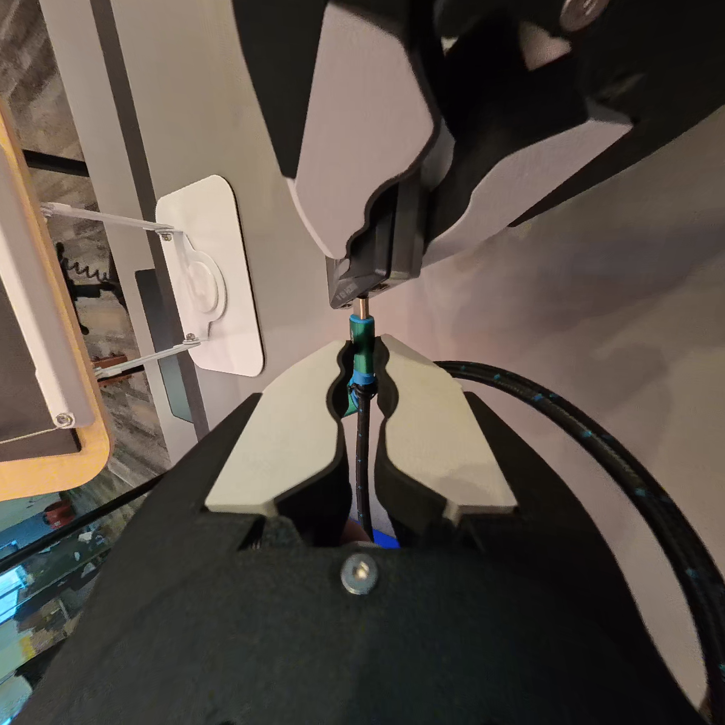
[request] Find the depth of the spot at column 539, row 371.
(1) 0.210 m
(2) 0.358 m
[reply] 1
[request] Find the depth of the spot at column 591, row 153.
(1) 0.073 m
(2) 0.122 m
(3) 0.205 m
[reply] 1
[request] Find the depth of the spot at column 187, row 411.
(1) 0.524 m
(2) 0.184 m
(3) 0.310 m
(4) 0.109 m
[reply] 1
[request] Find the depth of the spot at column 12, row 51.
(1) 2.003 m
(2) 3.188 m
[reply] 1
